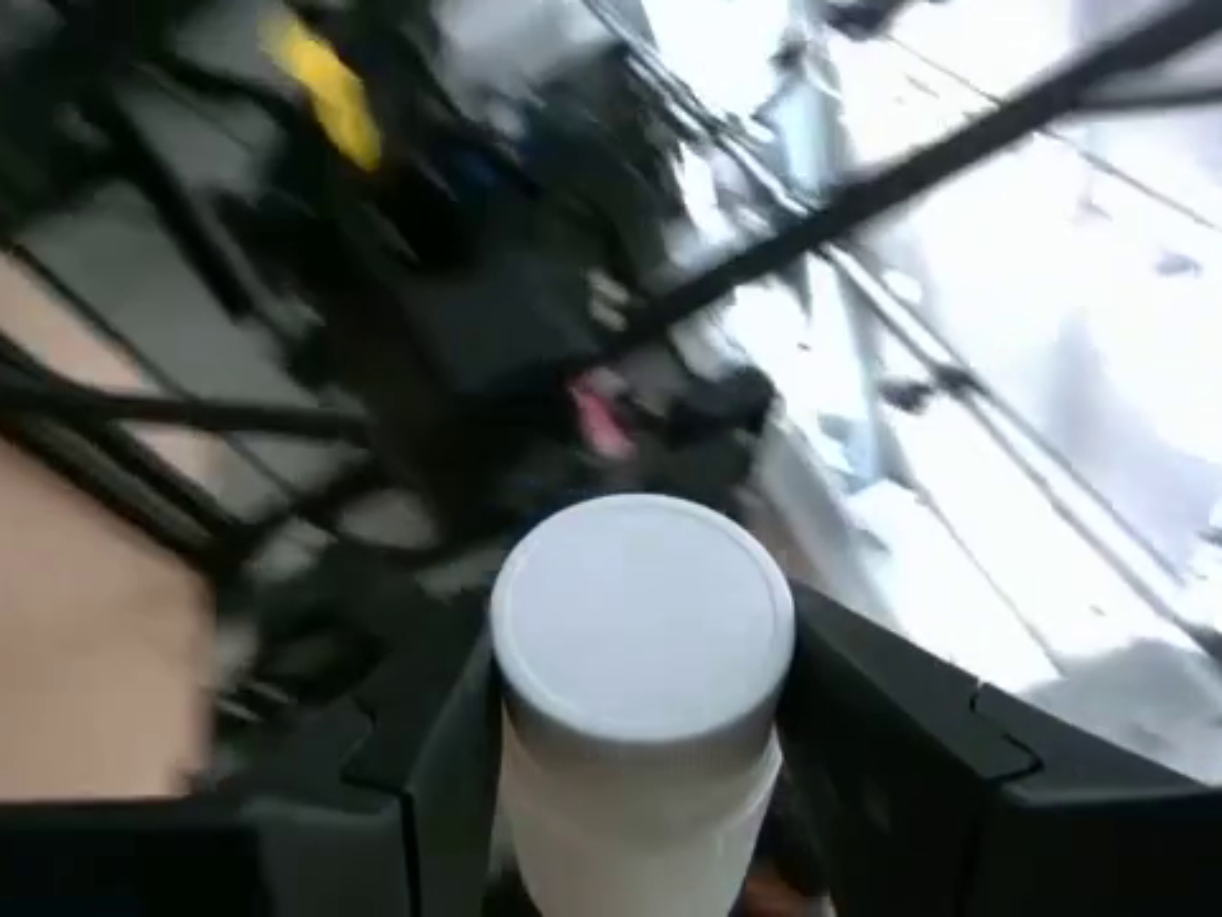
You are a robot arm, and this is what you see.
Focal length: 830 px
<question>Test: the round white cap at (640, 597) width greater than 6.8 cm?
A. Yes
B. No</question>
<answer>B</answer>
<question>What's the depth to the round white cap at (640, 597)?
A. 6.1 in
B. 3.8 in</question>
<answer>B</answer>
